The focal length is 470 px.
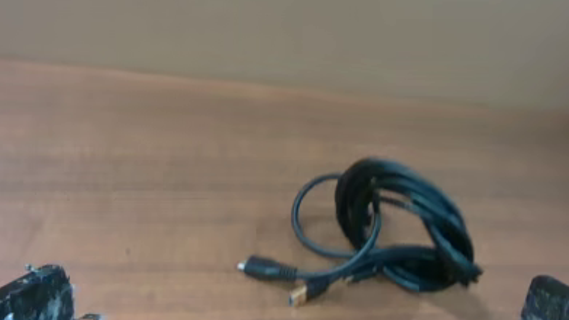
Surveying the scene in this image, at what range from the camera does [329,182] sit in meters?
0.468

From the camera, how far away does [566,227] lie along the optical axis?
1.549 ft

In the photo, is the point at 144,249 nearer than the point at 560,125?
Yes

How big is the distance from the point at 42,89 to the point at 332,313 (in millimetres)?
401

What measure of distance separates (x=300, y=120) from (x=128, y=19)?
0.789 feet

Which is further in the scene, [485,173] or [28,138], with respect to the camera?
[485,173]

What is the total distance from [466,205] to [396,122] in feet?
0.549

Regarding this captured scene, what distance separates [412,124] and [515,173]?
138 mm

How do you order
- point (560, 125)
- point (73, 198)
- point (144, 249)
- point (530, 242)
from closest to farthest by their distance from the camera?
point (144, 249), point (73, 198), point (530, 242), point (560, 125)

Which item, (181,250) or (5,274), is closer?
(5,274)

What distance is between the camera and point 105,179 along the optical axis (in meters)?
0.416

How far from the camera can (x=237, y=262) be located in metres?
0.362

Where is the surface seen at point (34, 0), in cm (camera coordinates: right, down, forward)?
(-28.8, -18.4, 54.0)

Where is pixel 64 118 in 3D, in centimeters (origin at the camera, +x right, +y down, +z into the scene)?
(-22.2, -4.3, 48.3)

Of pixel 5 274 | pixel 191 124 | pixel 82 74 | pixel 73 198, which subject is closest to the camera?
pixel 5 274

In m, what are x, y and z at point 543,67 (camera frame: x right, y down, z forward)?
(0.392, -0.140, 0.687)

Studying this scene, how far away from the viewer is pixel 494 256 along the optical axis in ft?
1.365

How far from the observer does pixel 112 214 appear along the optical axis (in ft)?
1.253

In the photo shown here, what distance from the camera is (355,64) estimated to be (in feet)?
2.109

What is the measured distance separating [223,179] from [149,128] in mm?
110

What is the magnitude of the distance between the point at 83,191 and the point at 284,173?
0.180 meters

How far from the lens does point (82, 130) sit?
472 mm

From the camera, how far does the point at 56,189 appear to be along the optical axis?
395mm
